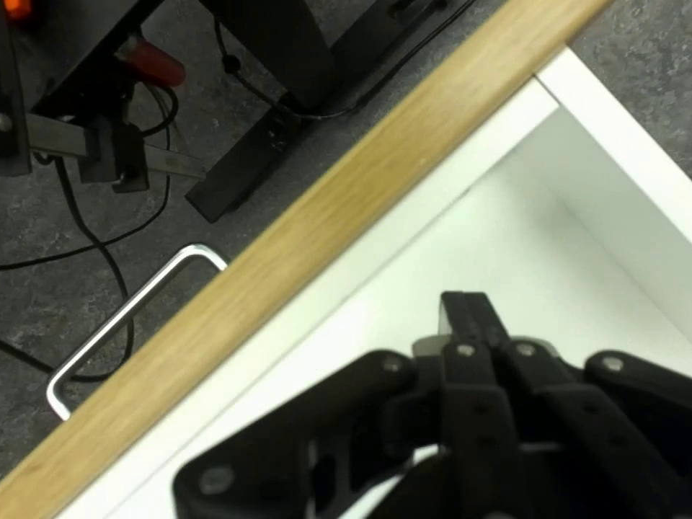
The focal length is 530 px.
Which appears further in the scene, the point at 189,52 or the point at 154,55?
the point at 189,52

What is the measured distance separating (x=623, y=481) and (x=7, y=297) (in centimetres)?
124.5

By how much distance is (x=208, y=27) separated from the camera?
3.299 ft

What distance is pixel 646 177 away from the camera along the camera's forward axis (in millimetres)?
163

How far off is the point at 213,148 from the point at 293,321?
0.915 metres

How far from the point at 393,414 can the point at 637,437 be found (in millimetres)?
49

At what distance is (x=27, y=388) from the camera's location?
1095 mm

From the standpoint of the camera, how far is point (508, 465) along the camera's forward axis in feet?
0.266

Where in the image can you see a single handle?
[118,318]

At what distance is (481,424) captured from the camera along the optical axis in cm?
9.2

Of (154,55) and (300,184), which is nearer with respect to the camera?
(154,55)

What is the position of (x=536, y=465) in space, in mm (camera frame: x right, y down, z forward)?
(33, 36, 90)

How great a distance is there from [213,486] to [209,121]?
1.010 meters

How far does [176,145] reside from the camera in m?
1.032

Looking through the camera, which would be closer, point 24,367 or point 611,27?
point 611,27

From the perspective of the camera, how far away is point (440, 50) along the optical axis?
0.967 m

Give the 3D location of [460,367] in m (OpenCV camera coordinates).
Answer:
(0.026, 0.025, 0.119)

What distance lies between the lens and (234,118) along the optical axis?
39.93 inches
